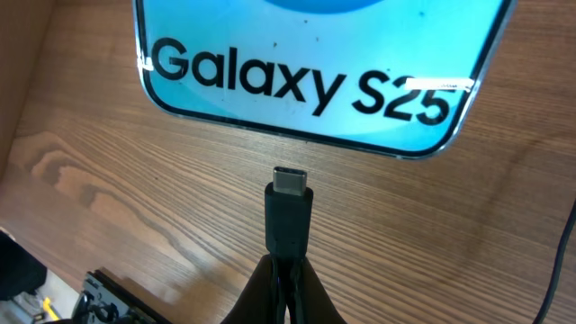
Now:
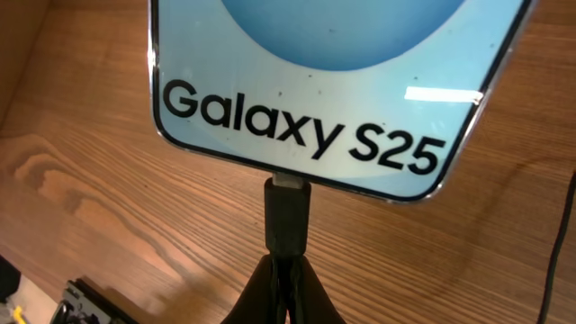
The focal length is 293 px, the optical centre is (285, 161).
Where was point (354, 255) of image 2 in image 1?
[364, 240]
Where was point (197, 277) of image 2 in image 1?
[210, 266]
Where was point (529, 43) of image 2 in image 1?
[547, 12]
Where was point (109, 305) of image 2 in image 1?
[127, 294]
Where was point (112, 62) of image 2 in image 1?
[117, 57]
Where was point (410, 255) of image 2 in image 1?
[422, 238]
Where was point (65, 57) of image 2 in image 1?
[72, 54]
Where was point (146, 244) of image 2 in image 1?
[159, 235]
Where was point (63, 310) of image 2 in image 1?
[84, 299]
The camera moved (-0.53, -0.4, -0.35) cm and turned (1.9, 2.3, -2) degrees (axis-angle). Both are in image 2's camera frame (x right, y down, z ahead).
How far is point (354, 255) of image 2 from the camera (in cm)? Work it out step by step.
Same point in image 1: (364, 240)
Lens distortion: small
Corrected for the turn = (364, 240) rotated by (-1.9, -2.3, 2) degrees = (349, 252)
Shift in x = 349 - 354 = -5 px, too small to triangulate
Estimated depth ≈ 32.5 cm
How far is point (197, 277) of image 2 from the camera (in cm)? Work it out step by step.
Same point in image 1: (210, 266)
Lens distortion: small
Corrected for the turn = (210, 266) rotated by (-1.9, -2.3, 2) degrees = (192, 275)
Shift in x = 192 - 197 = -5 px, too small to triangulate
Estimated depth ≈ 39.5 cm
